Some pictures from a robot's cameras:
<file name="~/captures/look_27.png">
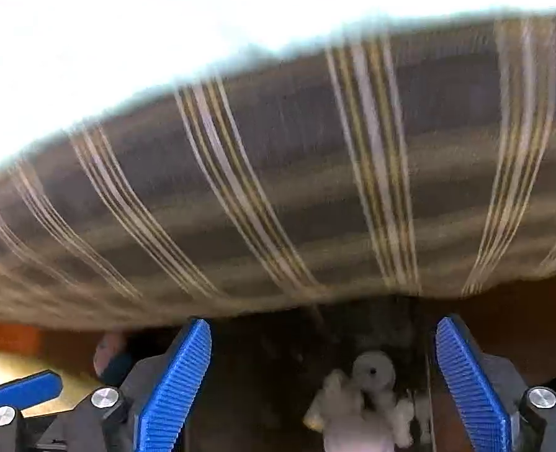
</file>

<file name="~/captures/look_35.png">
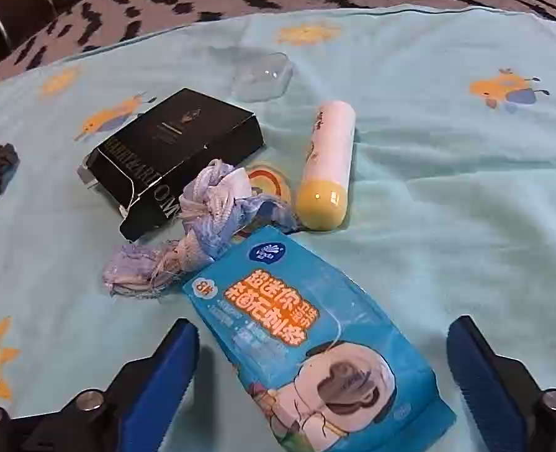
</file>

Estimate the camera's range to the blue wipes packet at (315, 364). about 9.9 cm
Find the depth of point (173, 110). about 20.6 cm
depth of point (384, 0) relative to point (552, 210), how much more about 23.7 cm
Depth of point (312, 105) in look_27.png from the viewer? about 7.7 cm
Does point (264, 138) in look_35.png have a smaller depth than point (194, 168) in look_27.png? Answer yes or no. no
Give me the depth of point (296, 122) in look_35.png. about 20.5 cm
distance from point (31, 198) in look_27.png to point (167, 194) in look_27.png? about 5.5 cm
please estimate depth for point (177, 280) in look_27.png about 13.8 cm
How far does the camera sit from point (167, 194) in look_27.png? about 10.1 cm
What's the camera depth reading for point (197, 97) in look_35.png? about 21.1 cm
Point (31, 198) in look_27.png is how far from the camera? about 11.0 cm
